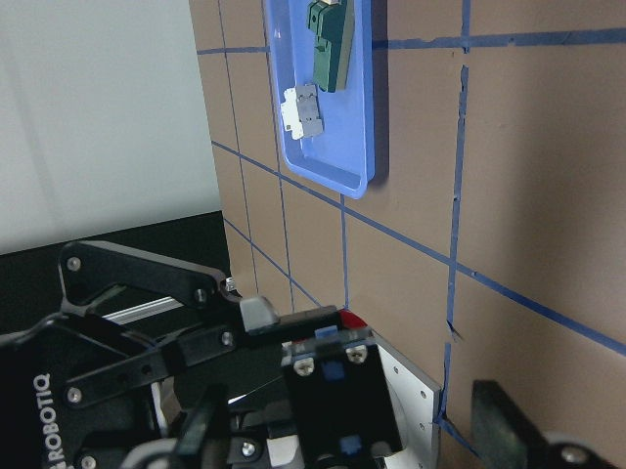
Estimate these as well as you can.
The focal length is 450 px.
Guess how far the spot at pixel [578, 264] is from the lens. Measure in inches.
15.3 in
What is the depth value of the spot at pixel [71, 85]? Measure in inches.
64.8 in
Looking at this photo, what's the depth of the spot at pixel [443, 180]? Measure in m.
0.506 m
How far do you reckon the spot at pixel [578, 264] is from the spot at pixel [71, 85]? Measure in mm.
1771 mm
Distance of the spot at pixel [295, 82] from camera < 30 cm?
no
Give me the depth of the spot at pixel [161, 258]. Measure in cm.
18.1 cm
